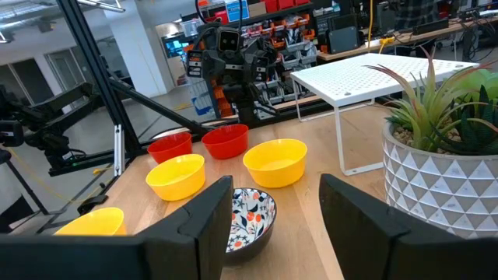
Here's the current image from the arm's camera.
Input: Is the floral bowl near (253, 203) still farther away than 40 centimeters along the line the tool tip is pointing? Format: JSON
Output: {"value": false}
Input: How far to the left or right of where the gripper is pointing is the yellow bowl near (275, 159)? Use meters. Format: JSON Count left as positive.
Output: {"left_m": -0.041}
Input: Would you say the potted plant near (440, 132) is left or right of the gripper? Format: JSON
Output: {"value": "right"}
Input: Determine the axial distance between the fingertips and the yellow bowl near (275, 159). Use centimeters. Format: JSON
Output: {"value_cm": 37.9}
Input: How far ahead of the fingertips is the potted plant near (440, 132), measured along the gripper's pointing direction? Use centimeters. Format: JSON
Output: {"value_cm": 11.4}
